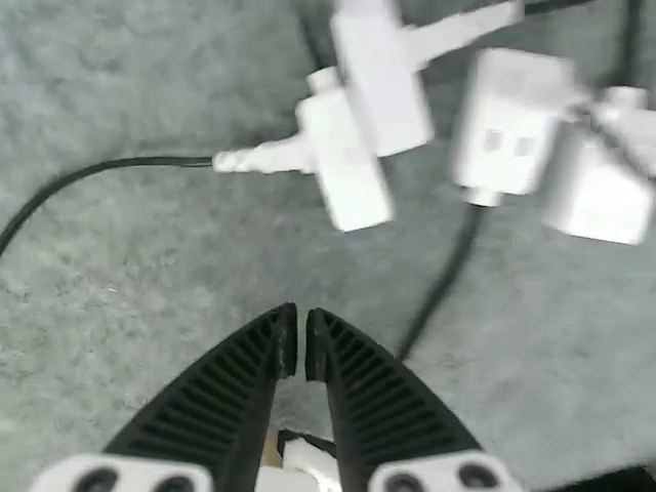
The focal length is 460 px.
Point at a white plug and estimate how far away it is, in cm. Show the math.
Position in the image: (520, 94)
Edge pixels: (497, 203), (532, 53)
Size in the image = √((532 - 497)² + (203 - 53)²) = 154 px
True size ≈ 5.9 cm
Distance from the camera = focal length × true size / size in the image = 460 × 5.9 / 154 = 17.6 cm
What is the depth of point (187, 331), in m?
0.216
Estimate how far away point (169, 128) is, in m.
0.187
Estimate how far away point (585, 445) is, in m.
0.241
